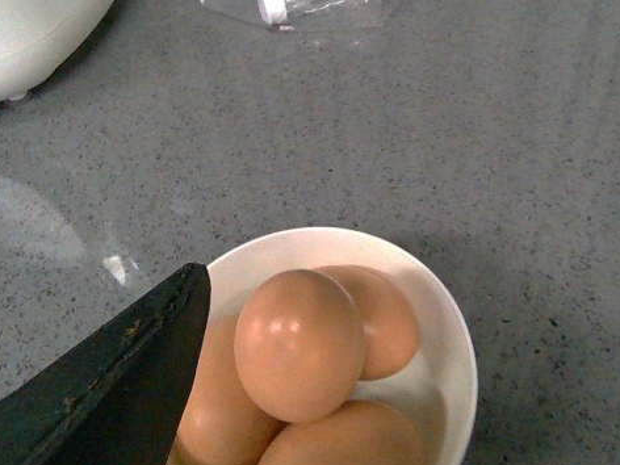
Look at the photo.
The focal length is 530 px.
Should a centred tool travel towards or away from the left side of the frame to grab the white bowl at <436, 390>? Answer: Away from
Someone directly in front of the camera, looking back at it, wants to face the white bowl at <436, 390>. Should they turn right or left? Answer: Left
